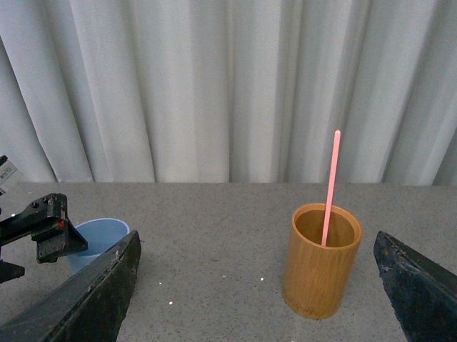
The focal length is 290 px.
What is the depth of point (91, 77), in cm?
51.7
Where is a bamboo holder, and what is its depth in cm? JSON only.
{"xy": [321, 274], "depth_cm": 32.4}
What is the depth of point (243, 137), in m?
0.63
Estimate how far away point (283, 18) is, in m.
0.48
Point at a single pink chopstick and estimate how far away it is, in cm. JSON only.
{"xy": [330, 184], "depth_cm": 35.6}
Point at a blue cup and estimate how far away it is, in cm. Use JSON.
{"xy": [97, 235], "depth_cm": 37.5}
